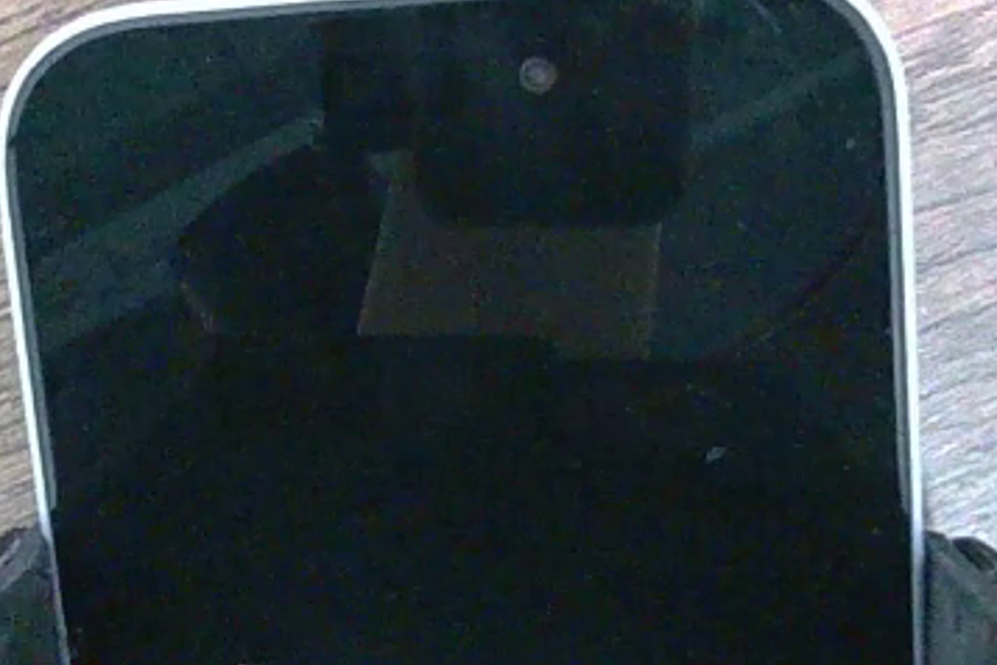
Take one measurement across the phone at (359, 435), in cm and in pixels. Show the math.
Actual size ~ 7.6 cm
Edges: (34, 448), (913, 414)
Size in pixels = sqrt((913 - 34)**2 + (448 - 414)**2) = 880 px
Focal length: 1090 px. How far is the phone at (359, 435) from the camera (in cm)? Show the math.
Distance from the camera = focal length * actual size / size in pixels = 1090 * 7.6 / 880 = 9.4 cm
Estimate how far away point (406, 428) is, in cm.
9.3
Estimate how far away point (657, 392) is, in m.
0.092
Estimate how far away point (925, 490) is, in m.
0.098
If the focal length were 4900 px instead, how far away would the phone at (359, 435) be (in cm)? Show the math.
Distance from the camera = focal length * actual size / size in pixels = 4900 * 7.6 / 880 = 42.3 cm
